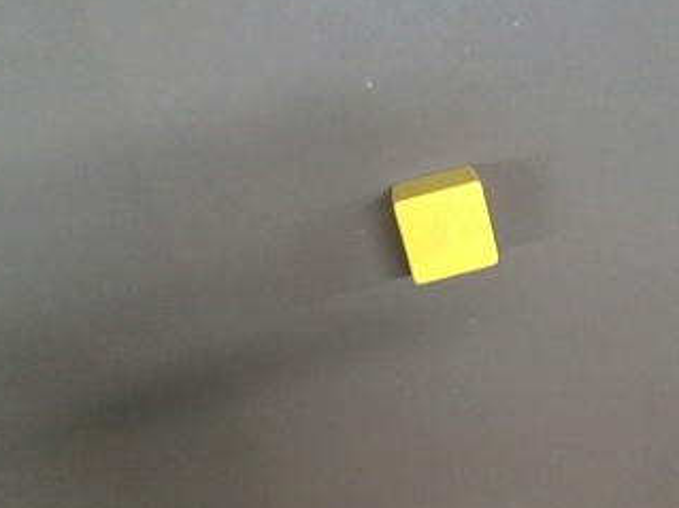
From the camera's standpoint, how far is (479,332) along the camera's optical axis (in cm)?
53.0

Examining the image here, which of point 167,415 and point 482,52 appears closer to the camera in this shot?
point 482,52

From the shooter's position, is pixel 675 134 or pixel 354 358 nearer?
pixel 675 134

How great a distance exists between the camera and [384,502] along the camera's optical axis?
56.9 cm

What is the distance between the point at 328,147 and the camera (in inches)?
19.75

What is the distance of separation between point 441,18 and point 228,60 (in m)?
0.124

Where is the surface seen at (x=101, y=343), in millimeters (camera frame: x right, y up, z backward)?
(-153, -58, -544)

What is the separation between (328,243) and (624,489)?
0.274m

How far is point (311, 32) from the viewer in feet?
1.587

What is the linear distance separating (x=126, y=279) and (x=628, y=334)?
1.064 ft

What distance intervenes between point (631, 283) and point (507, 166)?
11.2 cm

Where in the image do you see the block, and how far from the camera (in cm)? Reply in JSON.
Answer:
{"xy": [443, 228], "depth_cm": 46.8}

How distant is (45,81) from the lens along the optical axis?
0.499 m

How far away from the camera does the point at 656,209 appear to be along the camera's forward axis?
0.501 metres

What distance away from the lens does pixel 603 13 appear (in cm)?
47.1

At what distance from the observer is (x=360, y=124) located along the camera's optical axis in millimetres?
497

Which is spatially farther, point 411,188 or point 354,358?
point 354,358

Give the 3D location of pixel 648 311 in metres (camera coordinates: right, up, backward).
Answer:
(0.201, -0.037, -0.520)
